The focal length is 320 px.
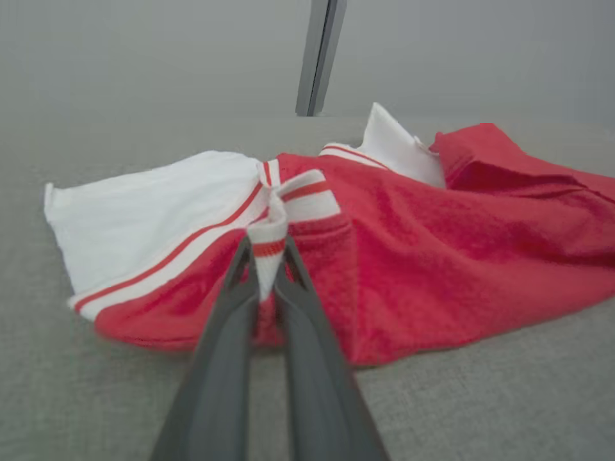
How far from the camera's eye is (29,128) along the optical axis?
0.248 meters

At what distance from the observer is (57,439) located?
3.88 inches

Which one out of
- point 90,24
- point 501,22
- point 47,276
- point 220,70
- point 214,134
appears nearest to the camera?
point 47,276

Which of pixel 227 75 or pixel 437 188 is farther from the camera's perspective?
pixel 227 75

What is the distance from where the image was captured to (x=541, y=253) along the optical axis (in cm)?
19.8

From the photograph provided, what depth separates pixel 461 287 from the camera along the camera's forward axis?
0.164 metres

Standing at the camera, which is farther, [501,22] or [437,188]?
[501,22]

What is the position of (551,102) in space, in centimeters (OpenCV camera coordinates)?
(63.2, -33.3, 84.3)

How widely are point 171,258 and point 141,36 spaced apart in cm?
48.8

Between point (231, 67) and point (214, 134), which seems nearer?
point (214, 134)

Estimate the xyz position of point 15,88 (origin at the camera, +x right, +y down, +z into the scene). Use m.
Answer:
(-0.475, -0.233, 0.434)

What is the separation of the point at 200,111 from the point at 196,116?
0.013 metres

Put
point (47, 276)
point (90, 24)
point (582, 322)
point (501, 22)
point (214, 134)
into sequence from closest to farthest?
point (47, 276) → point (582, 322) → point (214, 134) → point (90, 24) → point (501, 22)

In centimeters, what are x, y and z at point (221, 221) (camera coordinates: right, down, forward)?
(-4.7, -0.5, 16.8)

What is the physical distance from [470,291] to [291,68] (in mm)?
538

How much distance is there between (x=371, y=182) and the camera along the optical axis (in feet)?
0.633

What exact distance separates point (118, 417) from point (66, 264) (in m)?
0.082

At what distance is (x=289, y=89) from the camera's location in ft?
1.962

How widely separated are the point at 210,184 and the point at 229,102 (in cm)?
44.2

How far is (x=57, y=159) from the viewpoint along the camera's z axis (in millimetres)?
213

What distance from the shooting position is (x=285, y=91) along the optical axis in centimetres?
59.6

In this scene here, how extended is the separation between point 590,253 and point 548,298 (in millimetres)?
56

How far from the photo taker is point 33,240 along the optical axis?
15.4 centimetres
